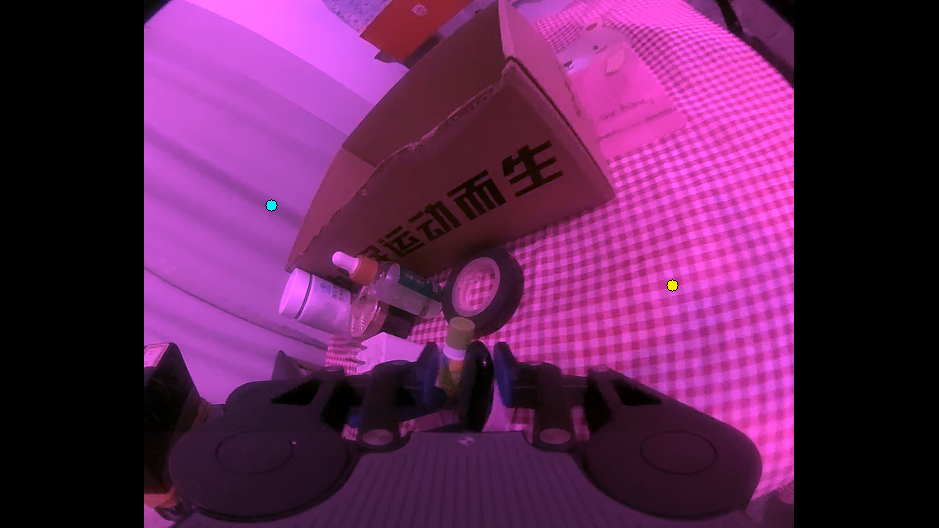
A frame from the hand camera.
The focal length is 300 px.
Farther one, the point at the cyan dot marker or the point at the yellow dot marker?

The point at the cyan dot marker, it's more distant.

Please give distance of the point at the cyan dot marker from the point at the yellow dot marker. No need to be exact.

Around 1.41 m, point to point.

